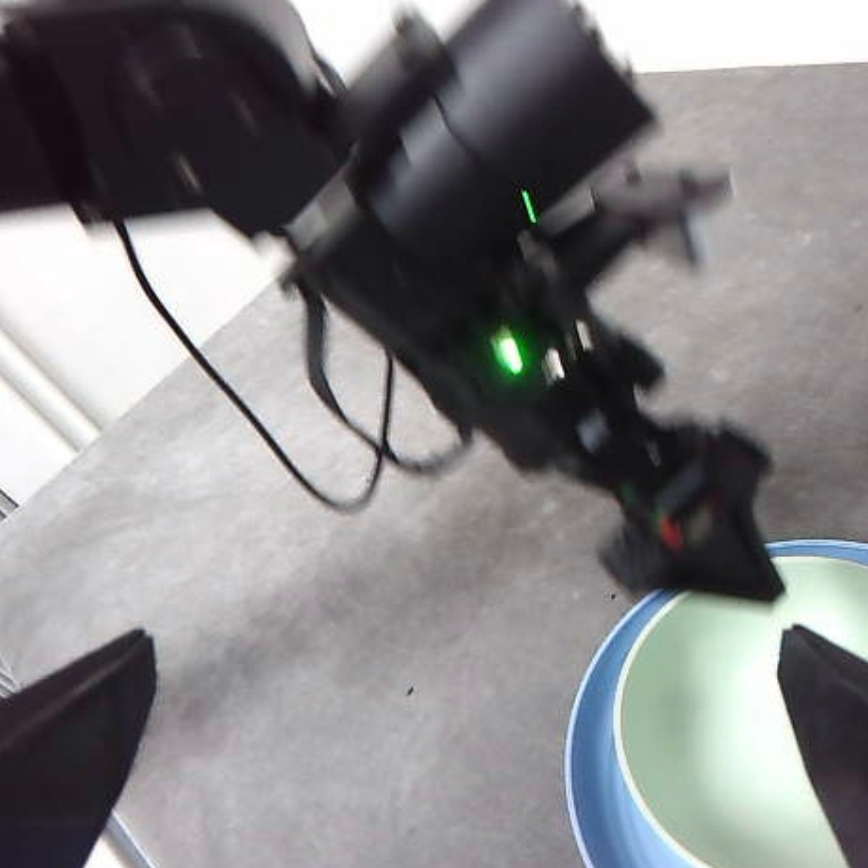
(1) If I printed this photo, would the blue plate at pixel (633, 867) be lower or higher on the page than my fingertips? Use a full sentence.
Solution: The blue plate at pixel (633, 867) is lower in the photo.
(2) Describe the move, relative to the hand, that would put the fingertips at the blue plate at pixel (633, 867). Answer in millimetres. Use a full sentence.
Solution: For the tool tip to get to the blue plate, move it 68 mm right, 215 mm down and 162 mm forward.
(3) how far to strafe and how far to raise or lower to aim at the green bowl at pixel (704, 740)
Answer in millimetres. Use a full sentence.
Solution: The gripper is lined up with the green bowl once it moves 101 mm right and 176 mm down.
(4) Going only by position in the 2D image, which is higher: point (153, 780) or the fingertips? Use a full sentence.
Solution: In the 2D image, the fingertips appear higher than point (153, 780).
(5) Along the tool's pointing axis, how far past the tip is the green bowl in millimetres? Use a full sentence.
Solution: Only counting the approach direction, the green bowl is forward of the fingertip plane by 191 mm.
